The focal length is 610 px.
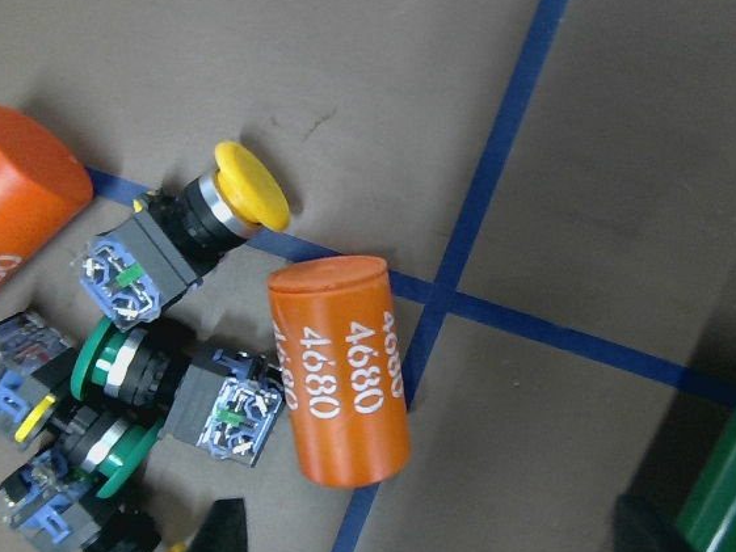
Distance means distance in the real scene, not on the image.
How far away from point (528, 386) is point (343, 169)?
12.2 cm

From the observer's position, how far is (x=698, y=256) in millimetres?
246

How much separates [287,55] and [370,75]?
32mm

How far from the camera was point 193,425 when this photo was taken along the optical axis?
23.9cm

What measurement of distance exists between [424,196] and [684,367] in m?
0.134

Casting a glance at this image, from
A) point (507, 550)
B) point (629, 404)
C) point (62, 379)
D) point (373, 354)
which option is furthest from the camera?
point (507, 550)

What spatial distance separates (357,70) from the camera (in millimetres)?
236

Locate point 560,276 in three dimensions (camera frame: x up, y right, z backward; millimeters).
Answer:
(0, 81, -252)

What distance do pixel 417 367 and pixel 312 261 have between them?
0.220 ft

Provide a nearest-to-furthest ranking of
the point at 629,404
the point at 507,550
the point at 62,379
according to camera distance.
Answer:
the point at 62,379, the point at 629,404, the point at 507,550

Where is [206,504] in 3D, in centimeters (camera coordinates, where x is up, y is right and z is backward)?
(-10.6, -7.5, -28.2)

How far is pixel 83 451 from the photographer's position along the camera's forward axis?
0.238 m

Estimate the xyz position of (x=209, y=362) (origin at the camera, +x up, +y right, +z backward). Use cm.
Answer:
(-3.4, -6.3, -24.1)

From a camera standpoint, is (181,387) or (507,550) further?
(507,550)

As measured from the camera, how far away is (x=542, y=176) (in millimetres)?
243

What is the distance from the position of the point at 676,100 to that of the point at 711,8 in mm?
35

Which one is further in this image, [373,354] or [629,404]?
[629,404]

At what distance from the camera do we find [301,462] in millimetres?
235

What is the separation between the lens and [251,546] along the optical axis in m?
0.287

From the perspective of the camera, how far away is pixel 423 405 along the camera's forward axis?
10.54 inches

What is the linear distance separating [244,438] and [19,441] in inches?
3.32

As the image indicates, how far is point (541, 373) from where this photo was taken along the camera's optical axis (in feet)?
0.857
